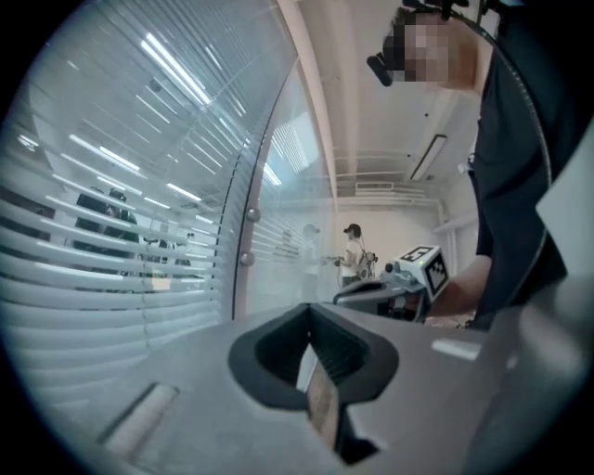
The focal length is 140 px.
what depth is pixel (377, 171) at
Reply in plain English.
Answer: Close to 3.12 m.
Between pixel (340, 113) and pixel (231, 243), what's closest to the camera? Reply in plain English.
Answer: Pixel (231, 243) is nearer.
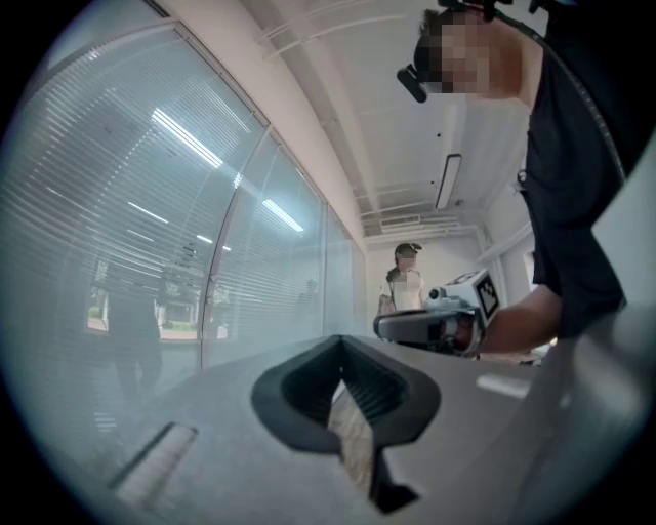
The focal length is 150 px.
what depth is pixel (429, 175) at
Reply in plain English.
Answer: Close to 2.51 m.
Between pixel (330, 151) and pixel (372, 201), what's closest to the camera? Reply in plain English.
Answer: Pixel (330, 151) is nearer.
